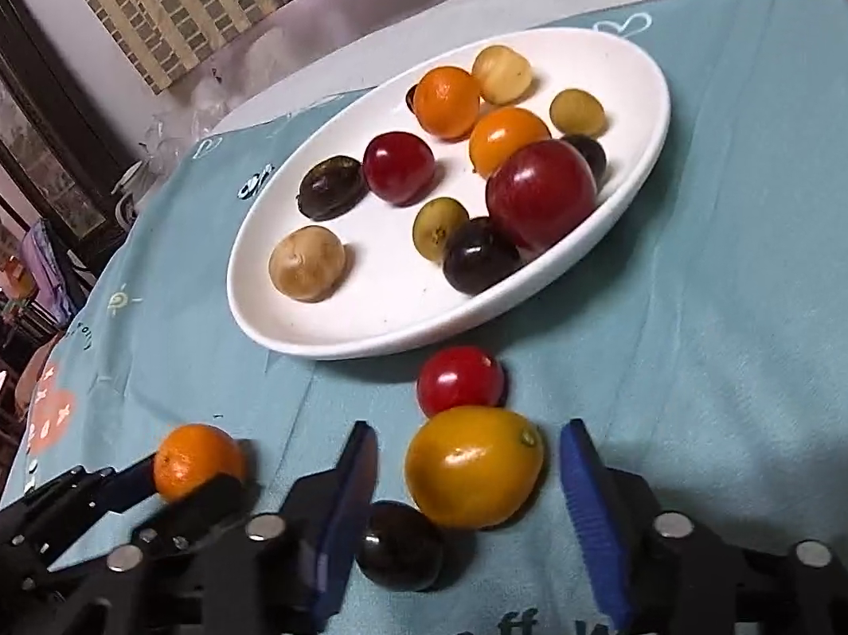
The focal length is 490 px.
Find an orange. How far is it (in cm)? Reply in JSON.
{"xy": [195, 452], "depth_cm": 18.0}
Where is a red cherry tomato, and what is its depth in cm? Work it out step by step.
Location: (456, 377)
Edge pixels: (417, 386), (503, 371)
Span in pixels = sqrt((503 - 417)^2 + (386 - 371)^2) = 87 px
Real span: about 3.0 cm
Depth = focal length * real span / span in pixels = 490 * 3.0 / 87 = 16.9 cm
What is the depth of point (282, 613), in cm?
6.3
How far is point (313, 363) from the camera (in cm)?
22.8
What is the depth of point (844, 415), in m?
0.101
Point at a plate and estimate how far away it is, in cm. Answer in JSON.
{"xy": [394, 301], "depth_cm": 22.1}
